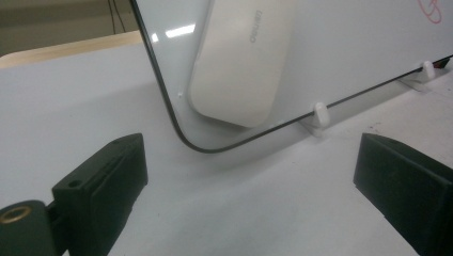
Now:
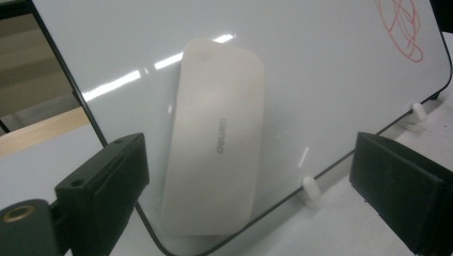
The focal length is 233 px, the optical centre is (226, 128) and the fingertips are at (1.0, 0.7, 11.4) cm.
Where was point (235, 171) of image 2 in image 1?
[263, 64]
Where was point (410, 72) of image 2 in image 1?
[427, 31]
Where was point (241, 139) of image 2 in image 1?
[273, 35]
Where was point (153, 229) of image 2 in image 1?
[175, 116]
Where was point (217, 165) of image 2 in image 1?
[247, 55]
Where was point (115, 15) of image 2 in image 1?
out of view
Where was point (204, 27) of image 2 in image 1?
out of view
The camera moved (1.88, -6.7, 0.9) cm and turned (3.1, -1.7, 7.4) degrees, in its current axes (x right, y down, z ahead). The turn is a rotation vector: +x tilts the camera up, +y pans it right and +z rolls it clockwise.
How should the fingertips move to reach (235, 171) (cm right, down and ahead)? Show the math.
Match in image 1: (263, 64)
Lens distortion: small
Corrected for the turn = (263, 64) rotated by (-3.1, 1.7, -7.4) degrees = (262, 72)
Parallax in y = 72 - 171 = -99 px
Pixels from centre = 72 - 128 = -56 px
Depth = (focal length * move down - pixels from centre * move ahead) / parallax = (233 * (-6.7) - (-56) * 0.9) / (-99) = (-1561.1 - (-50.4)) / (-99) = -1510.7 / (-99) = 15.3 cm
Right of the camera = (x - centre x) * depth / focal length = (235 - 226) * 15.3 / 233 = 0.6 cm
Down from the camera = (y - centre y) * depth / focal length = (171 - 128) * 15.3 / 233 = 2.8 cm
From the fingertips = (right, down, depth) - fingertips = (0.6, 2.8, 15.3) - (1.0, 0.7, 11.4) = (-0.4, 2.1, 3.9) cm
Between the fingers? no
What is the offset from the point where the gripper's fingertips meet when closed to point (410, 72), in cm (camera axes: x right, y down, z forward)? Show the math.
Match in image 1: (427, 31)
Lens distortion: small
Corrected for the turn = (427, 31) rotated by (-3.1, 1.7, -7.4) degrees = (421, 18)
Parallax in y = 18 - 72 = -54 px
Pixels from centre = 18 - 128 = -110 px
Depth = (focal length * move down - pixels from centre * move ahead) / parallax = (233 * (-6.7) - (-110) * 0.9) / (-54) = (-1561.1 - (-99)) / (-54) = -1462.1 / (-54) = 27.1 cm
Right of the camera: about 21.7 cm
Down from the camera: about -6.6 cm
From the fingertips = (right, down, depth) - fingertips = (21.7, -6.6, 27.1) - (1.0, 0.7, 11.4) = (20.7, -7.3, 15.7) cm
Between the fingers? no
